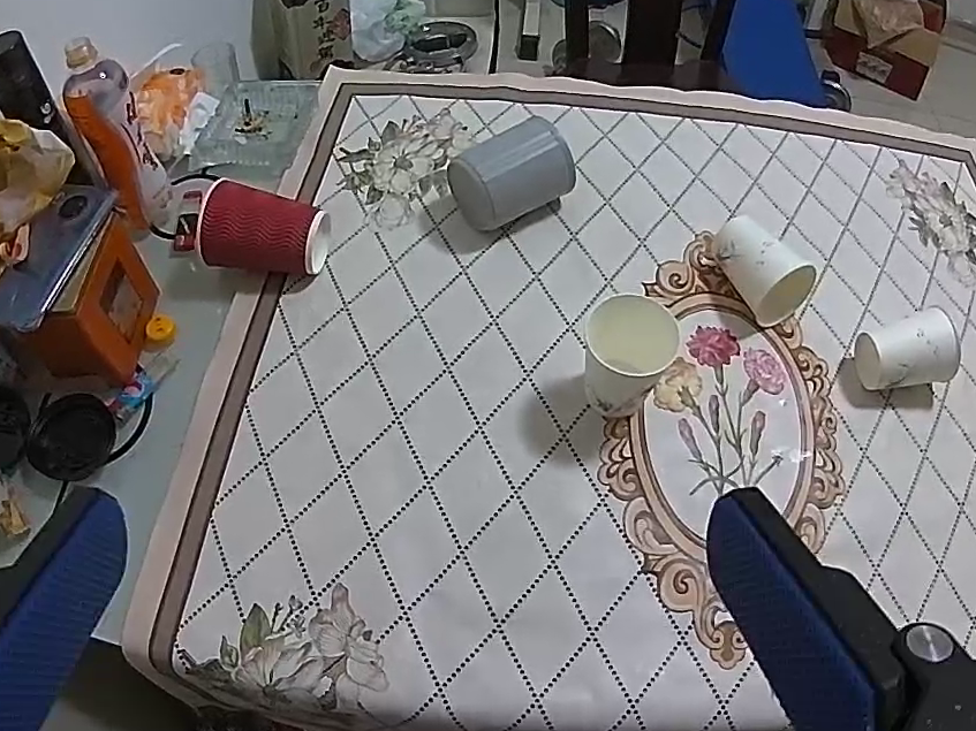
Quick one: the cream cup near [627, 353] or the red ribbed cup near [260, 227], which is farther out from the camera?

red ribbed cup

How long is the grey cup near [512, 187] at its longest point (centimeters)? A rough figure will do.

12

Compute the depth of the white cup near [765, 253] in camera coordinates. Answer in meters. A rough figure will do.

0.58

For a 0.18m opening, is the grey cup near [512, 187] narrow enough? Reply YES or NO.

YES

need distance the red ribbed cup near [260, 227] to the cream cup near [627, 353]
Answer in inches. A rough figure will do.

13

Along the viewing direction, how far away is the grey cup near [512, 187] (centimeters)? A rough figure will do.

65

